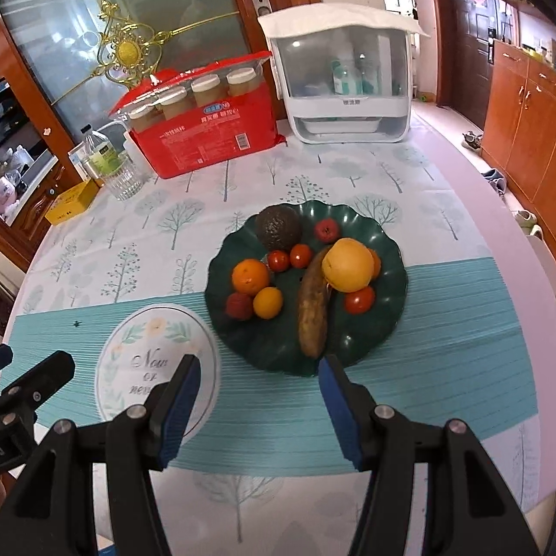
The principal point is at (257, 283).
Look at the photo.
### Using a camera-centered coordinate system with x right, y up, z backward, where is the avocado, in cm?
(2.4, 8.0, -31.3)

